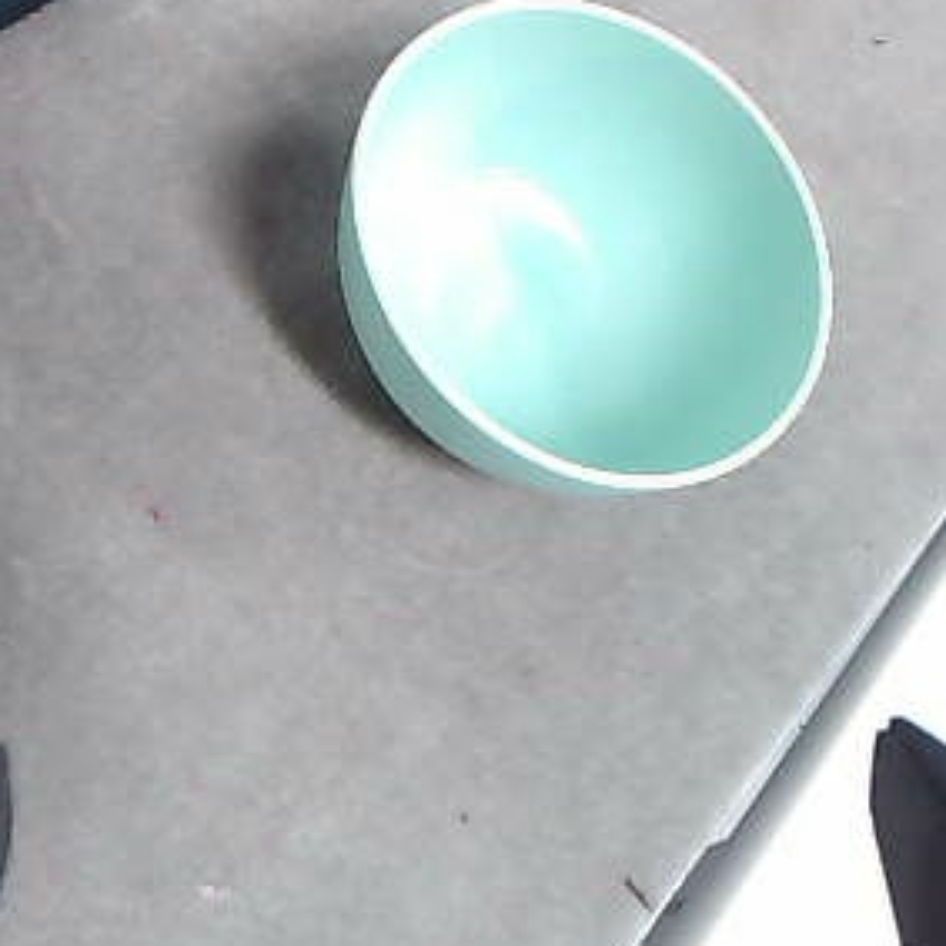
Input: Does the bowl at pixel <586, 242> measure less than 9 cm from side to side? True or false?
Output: False
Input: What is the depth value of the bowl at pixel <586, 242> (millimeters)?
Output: The camera is separated from the bowl at pixel <586, 242> by 400 mm.
